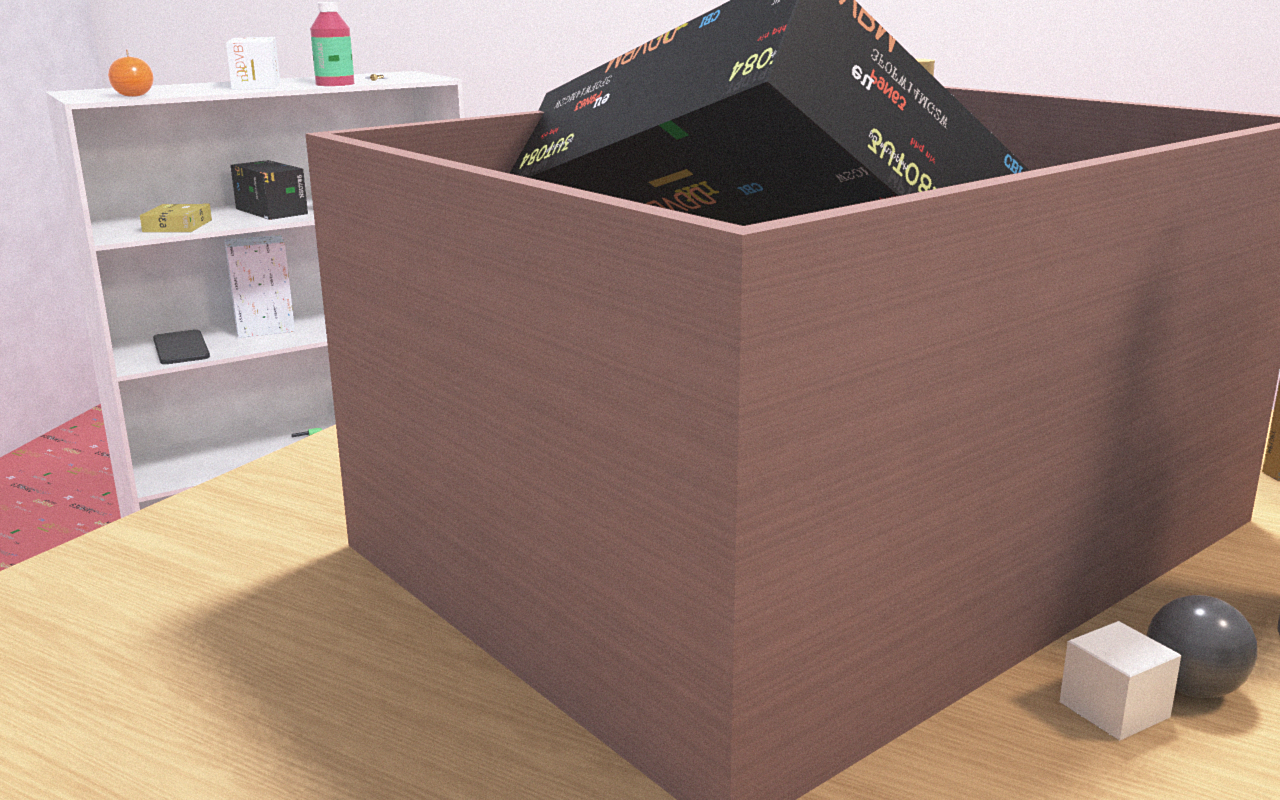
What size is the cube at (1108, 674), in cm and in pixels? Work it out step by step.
Actual size ≈ 4.8 cm
Opposite edges: (1066, 652), (1171, 709)
Apparent size = √((1171 - 1066)² + (709 - 652)²) = 119 px
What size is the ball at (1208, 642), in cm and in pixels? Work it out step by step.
Actual size ≈ 3.2 cm
Opposite edges: (1181, 657), (1248, 622)
Apparent size = √((1248 - 1181)² + (657 - 622)²) = 76 px
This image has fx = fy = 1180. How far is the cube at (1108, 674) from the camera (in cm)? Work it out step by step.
Distance from the camera = focal length × actual size / apparent size = 1180 × 4.8 / 119 = 47.6 cm
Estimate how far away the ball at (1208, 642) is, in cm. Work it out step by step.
Distance from the camera = focal length × actual size / apparent size = 1180 × 3.2 / 76 = 49.7 cm
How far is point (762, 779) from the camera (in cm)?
42.7
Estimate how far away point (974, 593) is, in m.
0.49
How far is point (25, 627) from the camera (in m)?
0.56
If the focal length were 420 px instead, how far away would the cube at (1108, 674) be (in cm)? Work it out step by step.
Distance from the camera = focal length × actual size / apparent size = 420 × 4.8 / 119 = 16.9 cm
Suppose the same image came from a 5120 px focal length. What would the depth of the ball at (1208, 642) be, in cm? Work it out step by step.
Distance from the camera = focal length × actual size / apparent size = 5120 × 3.2 / 76 = 215.6 cm
